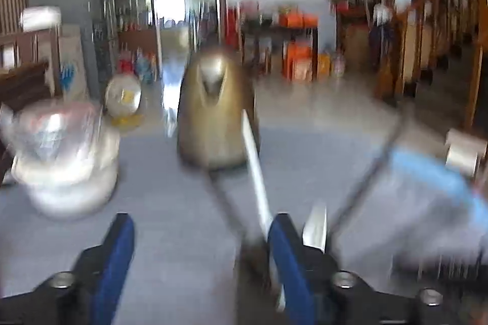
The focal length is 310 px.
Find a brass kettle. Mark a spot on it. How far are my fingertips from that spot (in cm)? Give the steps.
Where the fingertips would meet: at (199, 220), depth ≈ 13.1 cm
Brass kettle: at (215, 87), depth ≈ 50.0 cm
Ahead = object depth - fingertip depth = 50.0 - 13.1 = 36.9 cm
Right of the fingertips ≈ 2.5 cm
Down from the fingertips ≈ -12.1 cm
Straight-line distance = sqrt(ahead^2 + right^2 + down^2) = sqrt(36.9^2 + 2.5^2 + (-12.1)^2) = 38.9 cm
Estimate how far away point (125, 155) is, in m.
0.642
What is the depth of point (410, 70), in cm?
260.2
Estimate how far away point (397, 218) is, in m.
0.377
